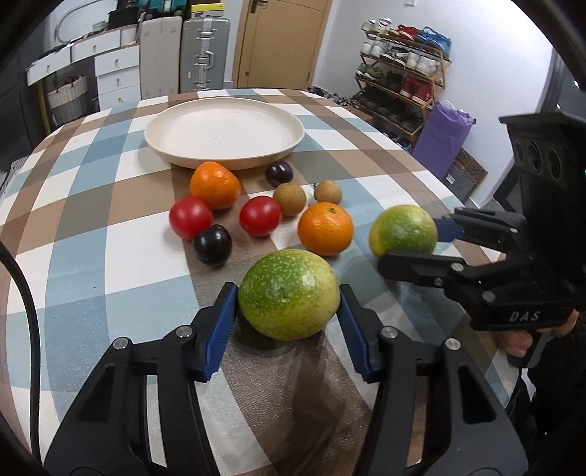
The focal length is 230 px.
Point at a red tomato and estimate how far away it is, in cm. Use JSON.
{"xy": [261, 214], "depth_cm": 17.1}
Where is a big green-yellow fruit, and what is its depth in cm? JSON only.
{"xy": [289, 293], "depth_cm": 9.9}
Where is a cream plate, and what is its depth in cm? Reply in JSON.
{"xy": [238, 133], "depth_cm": 30.7}
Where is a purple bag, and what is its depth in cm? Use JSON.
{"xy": [446, 129], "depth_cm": 111.2}
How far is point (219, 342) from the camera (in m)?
0.079
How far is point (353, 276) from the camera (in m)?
0.171
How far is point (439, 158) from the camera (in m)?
1.253
